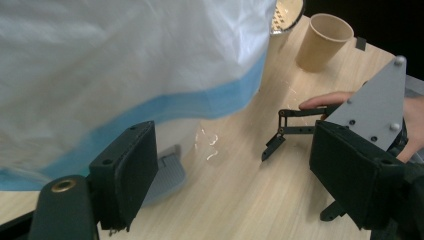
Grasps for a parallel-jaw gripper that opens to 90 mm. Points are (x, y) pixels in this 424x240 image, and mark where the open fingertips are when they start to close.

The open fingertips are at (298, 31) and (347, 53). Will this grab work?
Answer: Yes

